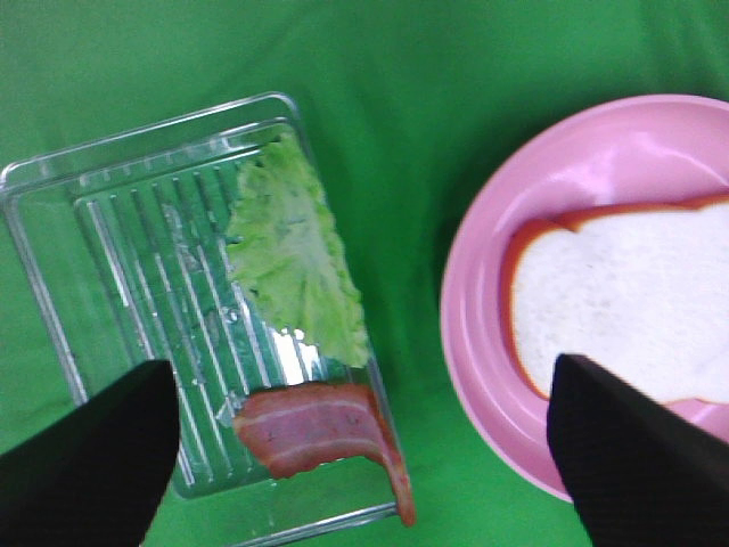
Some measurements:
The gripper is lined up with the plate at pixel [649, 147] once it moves 14.8 cm right and 1.8 cm up.
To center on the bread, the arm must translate right.
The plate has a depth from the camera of 28.7 cm.
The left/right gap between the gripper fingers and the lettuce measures 3.7 cm left.
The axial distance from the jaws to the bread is 15.0 cm.
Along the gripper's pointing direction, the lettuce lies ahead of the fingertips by 17.3 cm.
